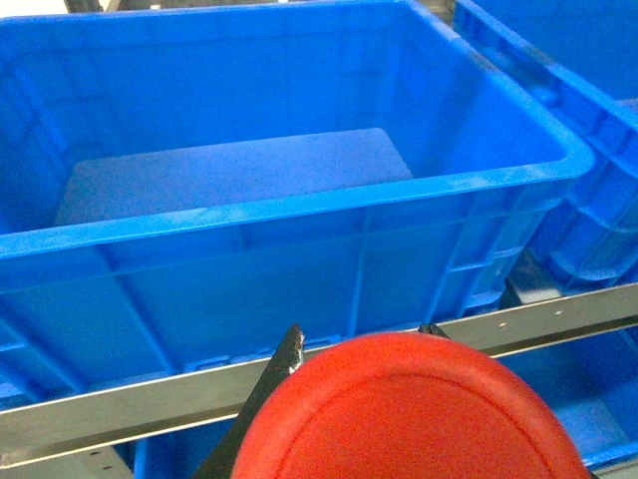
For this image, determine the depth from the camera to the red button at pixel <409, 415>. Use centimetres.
Roughly 6.9cm.

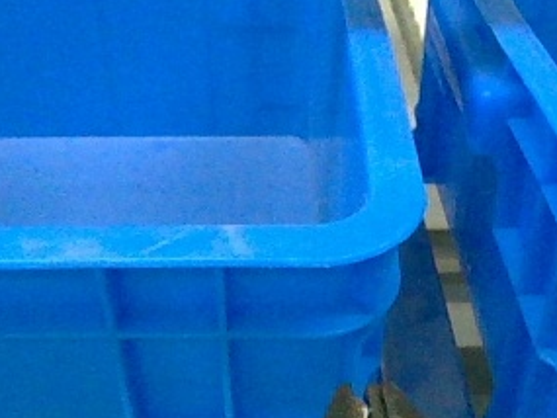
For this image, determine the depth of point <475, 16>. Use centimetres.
Roughly 31.8cm.

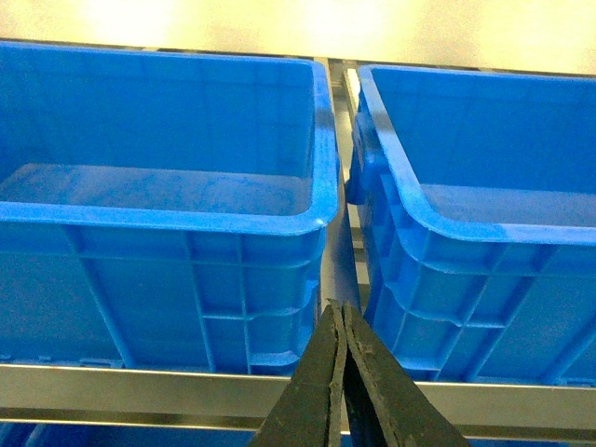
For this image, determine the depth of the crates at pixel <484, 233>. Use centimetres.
Roughly 19.7cm.

